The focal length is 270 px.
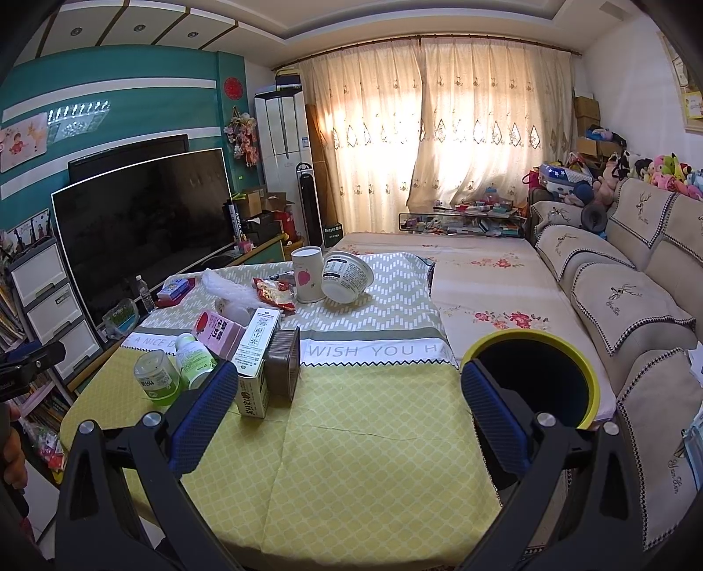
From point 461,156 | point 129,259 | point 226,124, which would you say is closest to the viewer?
point 129,259

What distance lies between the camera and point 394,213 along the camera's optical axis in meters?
2.867

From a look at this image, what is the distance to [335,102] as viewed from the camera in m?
2.450

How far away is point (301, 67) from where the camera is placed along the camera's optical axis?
7.592 ft

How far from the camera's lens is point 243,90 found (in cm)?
209.3

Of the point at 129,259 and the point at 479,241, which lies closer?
the point at 129,259

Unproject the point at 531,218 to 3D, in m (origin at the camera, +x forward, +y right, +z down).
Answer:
(1.984, 1.654, -0.627)

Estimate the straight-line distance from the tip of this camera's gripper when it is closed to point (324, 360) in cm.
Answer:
22.4

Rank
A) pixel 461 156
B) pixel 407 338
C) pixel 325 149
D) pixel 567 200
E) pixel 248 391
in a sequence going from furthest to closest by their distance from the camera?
pixel 325 149 → pixel 461 156 → pixel 567 200 → pixel 407 338 → pixel 248 391

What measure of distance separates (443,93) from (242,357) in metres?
2.910

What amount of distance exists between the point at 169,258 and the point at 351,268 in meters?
1.704

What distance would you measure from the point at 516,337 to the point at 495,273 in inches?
54.65

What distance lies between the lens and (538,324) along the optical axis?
3.514ft

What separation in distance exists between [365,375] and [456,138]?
9.057 feet

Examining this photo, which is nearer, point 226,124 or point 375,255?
point 375,255

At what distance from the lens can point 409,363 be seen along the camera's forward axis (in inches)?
12.47

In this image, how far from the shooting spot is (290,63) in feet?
7.591

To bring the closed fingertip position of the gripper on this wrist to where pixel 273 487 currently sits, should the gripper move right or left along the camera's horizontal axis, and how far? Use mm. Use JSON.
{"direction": "left", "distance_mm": 69}

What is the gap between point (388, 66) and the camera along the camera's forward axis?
6.826 feet

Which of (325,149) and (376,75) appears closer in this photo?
(376,75)

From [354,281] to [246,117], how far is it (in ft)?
8.404

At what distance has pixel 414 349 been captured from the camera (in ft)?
1.121

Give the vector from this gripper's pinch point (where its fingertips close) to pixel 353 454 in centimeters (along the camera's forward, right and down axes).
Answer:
(9.0, 0.3, 12.0)

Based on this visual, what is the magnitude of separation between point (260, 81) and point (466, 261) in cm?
287.1

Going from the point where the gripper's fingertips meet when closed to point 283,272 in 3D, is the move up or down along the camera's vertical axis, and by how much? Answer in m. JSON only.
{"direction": "up", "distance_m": 0.071}

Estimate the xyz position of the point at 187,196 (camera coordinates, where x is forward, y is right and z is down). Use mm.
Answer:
(1641, -1181, -670)

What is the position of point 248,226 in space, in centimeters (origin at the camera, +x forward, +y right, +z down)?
(210.6, -83.2, -50.7)
